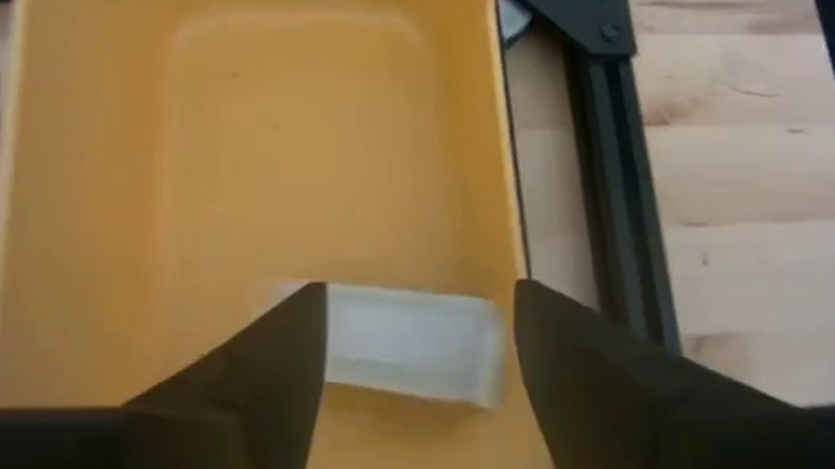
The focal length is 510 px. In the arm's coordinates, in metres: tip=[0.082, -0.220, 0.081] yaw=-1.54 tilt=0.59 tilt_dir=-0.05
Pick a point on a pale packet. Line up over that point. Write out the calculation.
Pale packet: at (404, 341)
Where the gripper would land: (402, 310)
Error right in the image ≈ 0.001 m
Error up in the image ≈ -0.010 m
Image right, in the arm's axes = (cos(yaw), sin(yaw)) = (cos(-1.54), sin(-1.54)) = (0.031, -1.000)
Image up, in the arm's axes = (-sin(yaw), cos(yaw)) = (1.000, 0.031)
Move = error right × image right + error up × image up = 0.001 × (0.031, -1.000) + (-0.010) × (1.000, 0.031) = (-0.010, -0.001) m
Target = tip + move = (0.082, -0.220) + (-0.010, -0.001) = (0.072, -0.221) m
Length of the move = √((-0.010)² + (-0.001)²) = 0.010 m
Lined up before the move (within 0.02 m)? 0.010 < 0.02, so yes
